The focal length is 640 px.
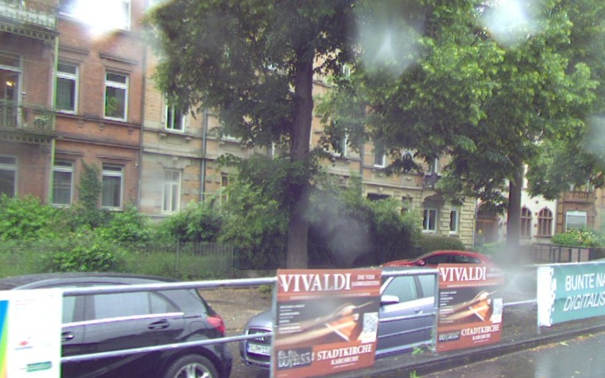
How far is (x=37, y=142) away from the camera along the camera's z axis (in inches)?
970

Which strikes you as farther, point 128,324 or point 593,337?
point 593,337

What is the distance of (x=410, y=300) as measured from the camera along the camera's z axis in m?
8.84

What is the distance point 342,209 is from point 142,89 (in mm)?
9800

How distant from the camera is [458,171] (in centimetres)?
2294

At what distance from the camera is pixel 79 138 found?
83.9ft

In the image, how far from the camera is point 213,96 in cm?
1665

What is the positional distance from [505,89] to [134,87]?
59.7ft

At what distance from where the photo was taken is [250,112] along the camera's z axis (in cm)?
1629

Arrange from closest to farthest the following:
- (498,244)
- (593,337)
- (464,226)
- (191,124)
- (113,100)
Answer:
(593,337)
(113,100)
(191,124)
(498,244)
(464,226)

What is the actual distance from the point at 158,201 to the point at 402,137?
16.9 metres

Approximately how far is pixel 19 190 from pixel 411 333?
1977 centimetres

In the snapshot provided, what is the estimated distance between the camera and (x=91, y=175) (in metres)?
25.9

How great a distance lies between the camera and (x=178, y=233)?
77.2 ft

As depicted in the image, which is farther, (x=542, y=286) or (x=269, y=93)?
(x=269, y=93)

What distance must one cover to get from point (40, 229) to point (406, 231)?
1464 centimetres

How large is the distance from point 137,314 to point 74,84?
21.5m

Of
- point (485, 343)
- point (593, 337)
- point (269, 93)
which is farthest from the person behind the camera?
point (269, 93)

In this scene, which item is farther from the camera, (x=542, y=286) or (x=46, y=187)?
(x=46, y=187)

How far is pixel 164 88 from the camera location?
17.2 meters

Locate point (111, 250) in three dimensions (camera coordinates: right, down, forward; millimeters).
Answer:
(-5686, 1781, 19197)

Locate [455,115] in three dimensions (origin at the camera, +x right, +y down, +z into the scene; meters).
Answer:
(2.98, -1.38, 12.53)

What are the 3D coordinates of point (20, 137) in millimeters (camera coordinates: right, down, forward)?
(-10185, -1787, 23529)
